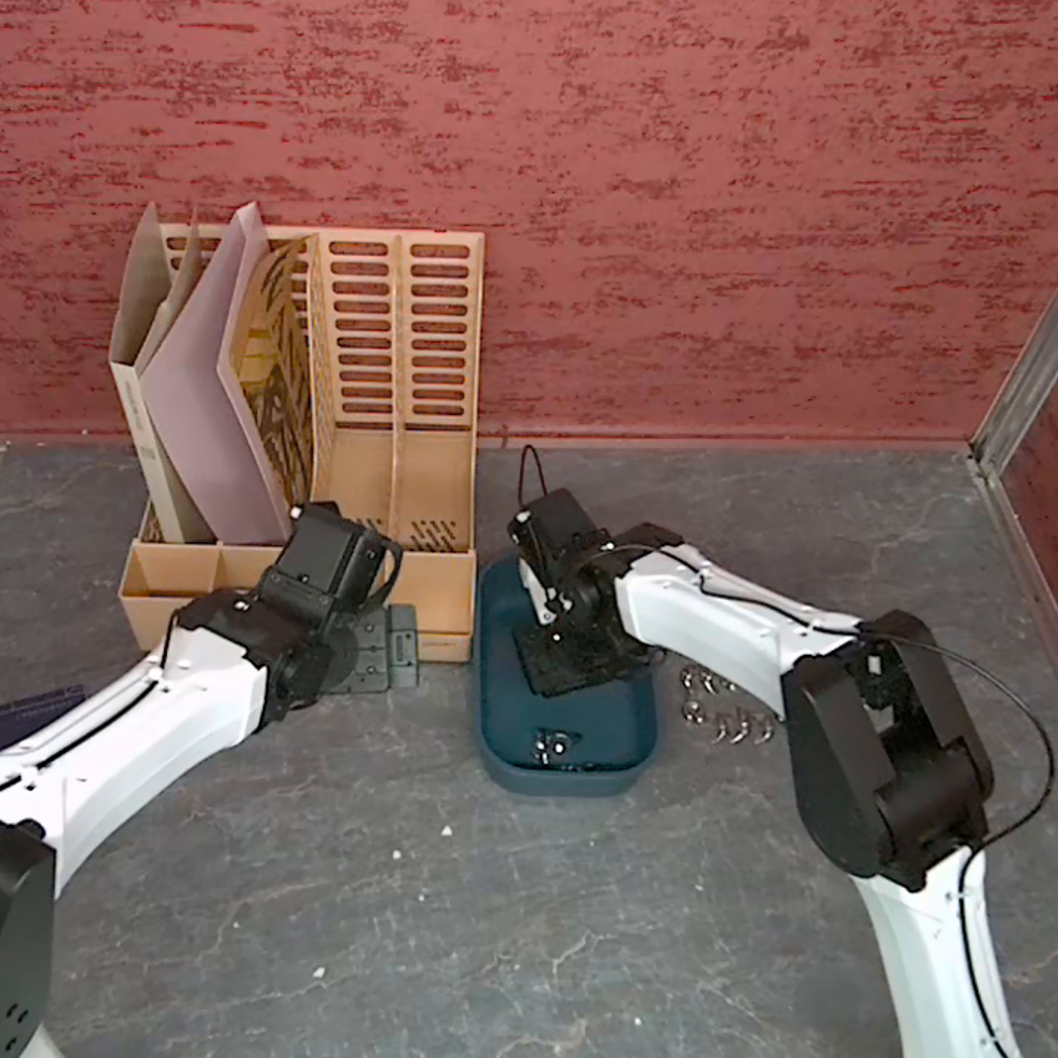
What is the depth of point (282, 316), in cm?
105.9
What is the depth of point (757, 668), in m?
0.648
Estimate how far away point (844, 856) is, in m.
0.607
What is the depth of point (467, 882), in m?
0.909
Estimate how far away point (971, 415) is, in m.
1.246
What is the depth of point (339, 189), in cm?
101.6
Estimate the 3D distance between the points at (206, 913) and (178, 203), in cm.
65.1
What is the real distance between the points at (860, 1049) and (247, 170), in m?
0.913
